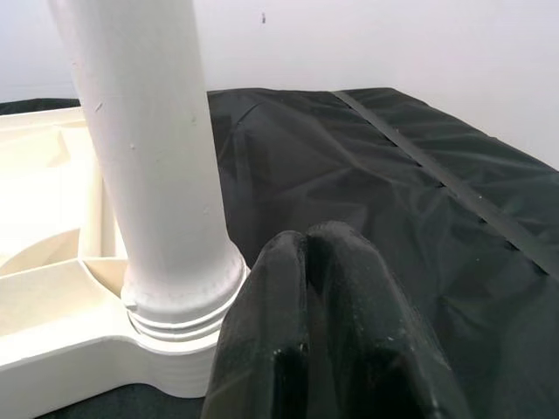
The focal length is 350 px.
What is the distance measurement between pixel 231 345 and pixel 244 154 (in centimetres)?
23.4

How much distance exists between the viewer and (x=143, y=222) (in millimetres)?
98

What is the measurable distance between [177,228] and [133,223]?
0.012 metres

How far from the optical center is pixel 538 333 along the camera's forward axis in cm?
14.4

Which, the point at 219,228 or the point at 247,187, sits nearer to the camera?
the point at 219,228

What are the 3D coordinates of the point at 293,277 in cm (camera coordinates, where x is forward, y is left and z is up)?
(7.0, -0.2, -1.4)

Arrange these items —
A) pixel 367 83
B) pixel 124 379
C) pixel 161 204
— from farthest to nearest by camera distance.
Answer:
pixel 367 83 → pixel 124 379 → pixel 161 204

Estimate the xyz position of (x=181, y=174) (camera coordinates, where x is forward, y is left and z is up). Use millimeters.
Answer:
(92, 26, 8)

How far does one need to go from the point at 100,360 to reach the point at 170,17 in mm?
115

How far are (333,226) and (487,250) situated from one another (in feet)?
0.447

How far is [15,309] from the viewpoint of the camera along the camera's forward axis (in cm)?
13.1

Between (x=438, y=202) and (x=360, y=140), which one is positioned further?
(x=360, y=140)

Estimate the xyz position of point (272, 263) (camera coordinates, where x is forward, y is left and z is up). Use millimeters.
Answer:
(80, 2, -13)

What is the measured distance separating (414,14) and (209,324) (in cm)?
44.5

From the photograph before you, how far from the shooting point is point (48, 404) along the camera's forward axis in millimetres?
124

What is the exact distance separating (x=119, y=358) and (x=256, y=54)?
392 mm

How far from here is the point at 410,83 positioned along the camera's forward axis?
0.461 m

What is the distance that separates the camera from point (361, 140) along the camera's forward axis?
1.052ft

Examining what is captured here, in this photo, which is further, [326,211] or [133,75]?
[326,211]

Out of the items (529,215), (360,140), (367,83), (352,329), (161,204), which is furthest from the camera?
(367,83)

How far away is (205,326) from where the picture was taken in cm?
11.6

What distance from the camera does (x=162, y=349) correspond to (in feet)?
0.386

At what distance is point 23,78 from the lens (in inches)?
17.05
